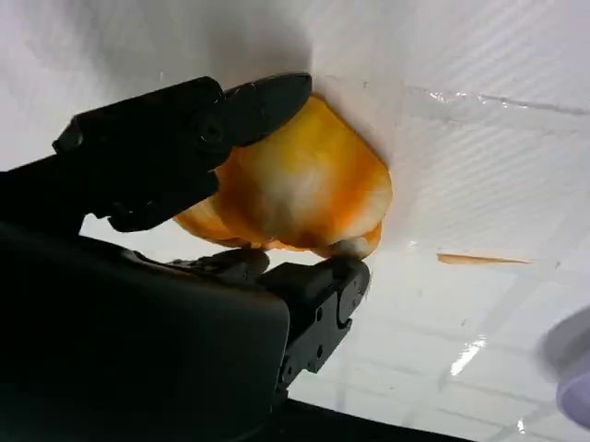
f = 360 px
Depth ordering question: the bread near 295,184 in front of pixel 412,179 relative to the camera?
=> yes
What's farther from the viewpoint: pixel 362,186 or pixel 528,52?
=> pixel 362,186
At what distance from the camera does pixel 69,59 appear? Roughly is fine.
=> 173 millimetres
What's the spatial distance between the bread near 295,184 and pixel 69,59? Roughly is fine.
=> 133 millimetres
